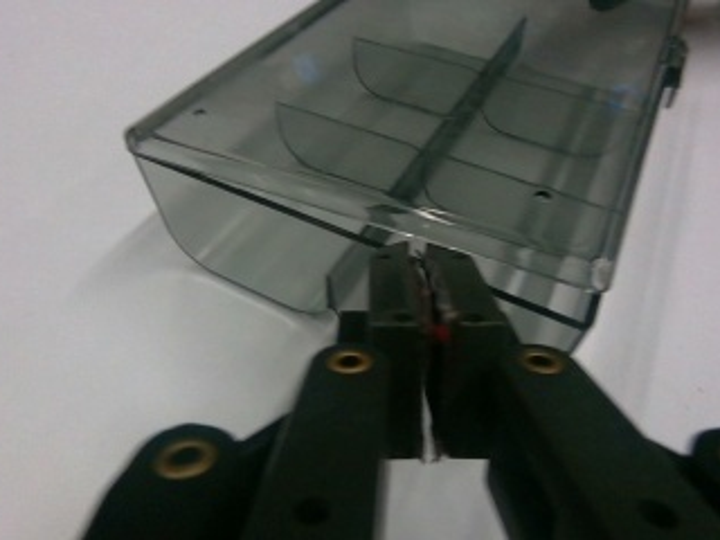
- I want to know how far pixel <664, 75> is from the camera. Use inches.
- 6.1 in
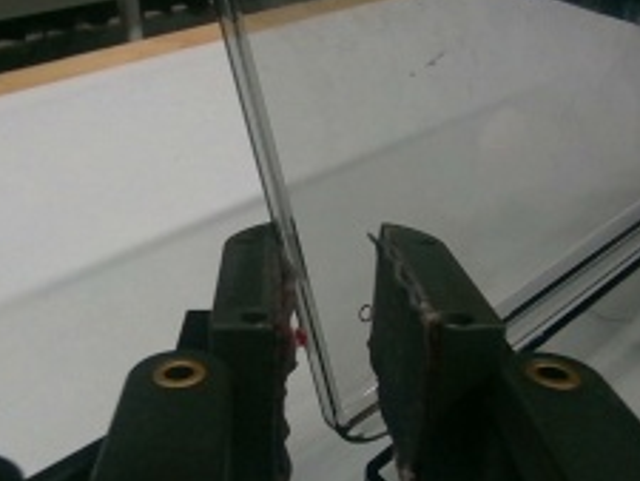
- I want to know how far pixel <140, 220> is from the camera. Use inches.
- 8.9 in
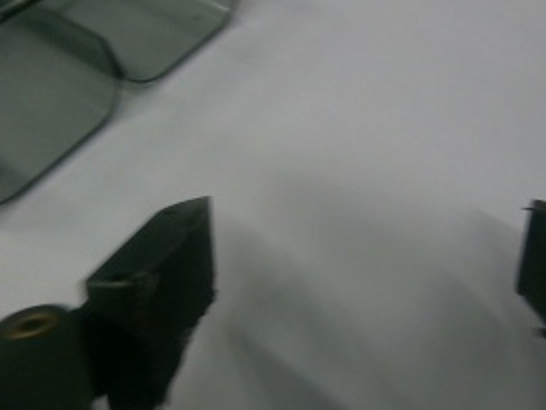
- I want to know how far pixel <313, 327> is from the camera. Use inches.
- 4.3 in
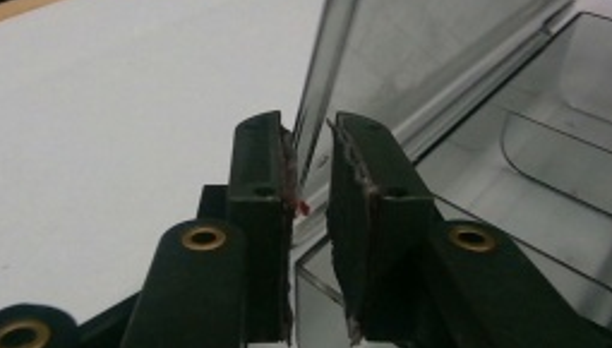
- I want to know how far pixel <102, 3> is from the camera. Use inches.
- 12.7 in
